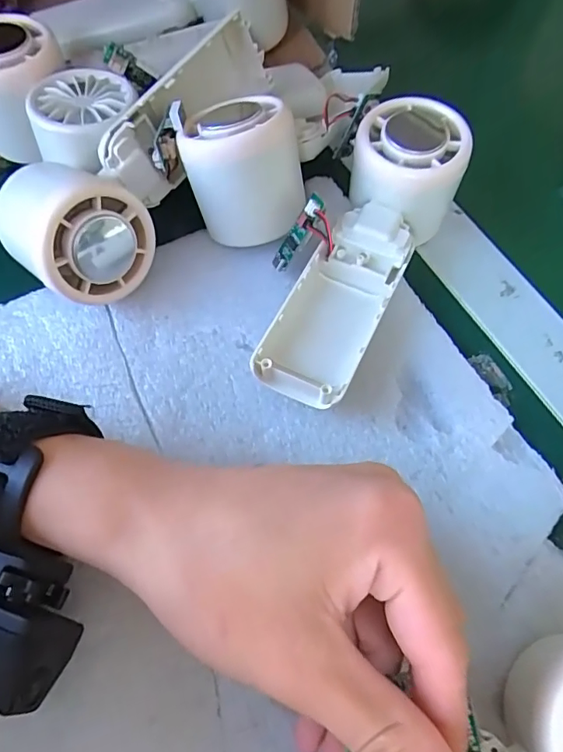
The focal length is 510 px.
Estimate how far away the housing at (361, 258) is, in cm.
24.7
